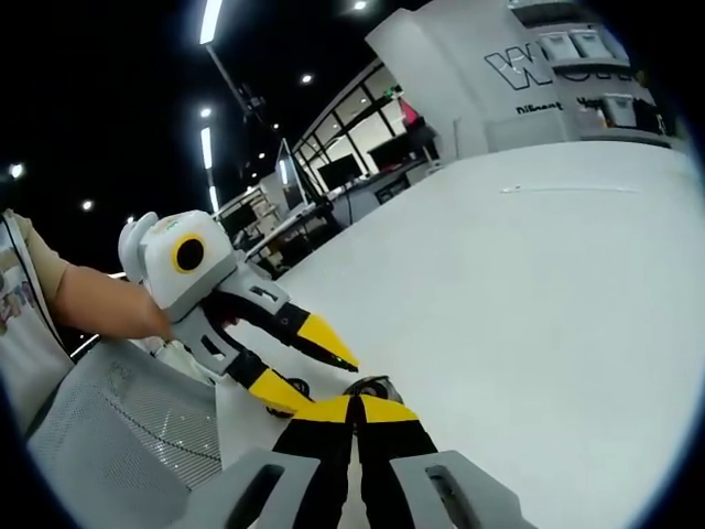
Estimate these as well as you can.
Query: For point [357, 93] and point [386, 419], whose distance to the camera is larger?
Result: Point [357, 93], I'd say.
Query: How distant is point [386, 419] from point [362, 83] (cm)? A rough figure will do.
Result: About 379 centimeters.
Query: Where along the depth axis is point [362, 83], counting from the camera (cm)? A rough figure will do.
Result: Its depth is about 250 centimeters.
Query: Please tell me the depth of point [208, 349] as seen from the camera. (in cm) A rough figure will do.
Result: Estimated at 13 centimeters.
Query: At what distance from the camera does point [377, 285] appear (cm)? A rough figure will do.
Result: It's roughly 29 centimeters from the lens.
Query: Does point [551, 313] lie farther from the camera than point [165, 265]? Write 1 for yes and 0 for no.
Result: 1
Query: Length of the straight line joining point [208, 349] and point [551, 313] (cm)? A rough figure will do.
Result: Estimated: 25 centimeters.
